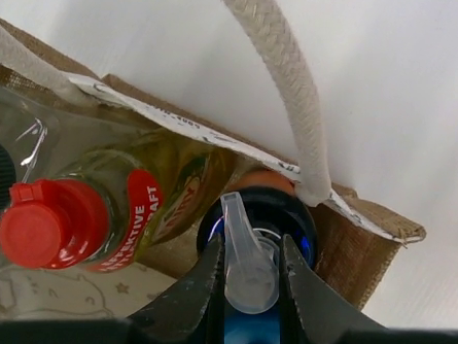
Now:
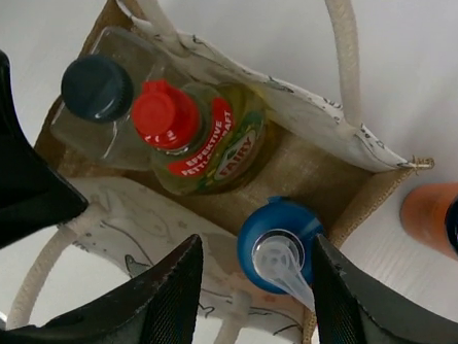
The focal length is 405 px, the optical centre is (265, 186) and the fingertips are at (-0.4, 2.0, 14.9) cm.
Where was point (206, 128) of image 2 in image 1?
[121, 219]
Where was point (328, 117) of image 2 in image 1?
[287, 179]
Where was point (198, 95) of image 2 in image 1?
[103, 172]
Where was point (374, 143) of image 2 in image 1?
[348, 216]
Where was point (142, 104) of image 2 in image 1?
[13, 222]
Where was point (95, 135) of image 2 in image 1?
out of view
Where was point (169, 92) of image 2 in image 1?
[52, 197]
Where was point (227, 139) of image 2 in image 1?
[157, 215]
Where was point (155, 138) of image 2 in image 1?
[43, 263]
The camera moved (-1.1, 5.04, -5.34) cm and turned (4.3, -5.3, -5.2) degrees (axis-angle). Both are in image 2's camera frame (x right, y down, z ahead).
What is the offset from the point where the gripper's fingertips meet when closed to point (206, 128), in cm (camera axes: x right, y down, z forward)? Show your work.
Same point in image 1: (121, 219)
Lens distortion: small
Without the rotation = (121, 219) rotated by (-4.3, 5.3, 5.2) degrees = (157, 237)
Disparity in y = 237 − 128 = 109 px
Pixels from centre = 237 − 186 = 51 px
Depth = (focal length × move down − pixels from centre × move ahead) / disparity = (405 × 5.04 − 51 × (-5.34)) / 109 = (2041.2 − (-272.34)) / 109 = 2313.54 / 109 = 21.2 cm
Right of the camera = (x − centre x) × depth / focal length = (206 − 265) × 21.2 / 405 = -3.1 cm
Down from the camera = (y − centre y) × depth / focal length = (128 − 186) × 21.2 / 405 = -3.0 cm
Offset = (right, down, depth) − fingertips = (-3.1, -3.0, 21.2) − (-0.4, 2.0, 14.9) = (-2.7, -5.0, 6.3) cm
Between the fingers? no
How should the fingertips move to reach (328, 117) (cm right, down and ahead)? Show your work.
Same point in image 1: (287, 179)
Lens distortion: small
Without the rotation = (287, 179) rotated by (-4.3, 5.3, 5.2) degrees = (324, 213)
Disparity in y = 213 − 117 = 96 px
Pixels from centre = 213 − 186 = 27 px
Depth = (focal length × move down − pixels from centre × move ahead) / disparity = (405 × 5.04 − 27 × (-5.34)) / 96 = (2041.2 − (-144.18)) / 96 = 2185.38 / 96 = 22.8 cm
Right of the camera = (x − centre x) × depth / focal length = (328 − 265) × 22.8 / 405 = 3.5 cm
Down from the camera = (y − centre y) × depth / focal length = (117 − 186) × 22.8 / 405 = -3.9 cm
Offset = (right, down, depth) − fingertips = (3.5, -3.9, 22.8) − (-0.4, 2.0, 14.9) = (3.9, -5.9, 7.9) cm
Between the fingers? no
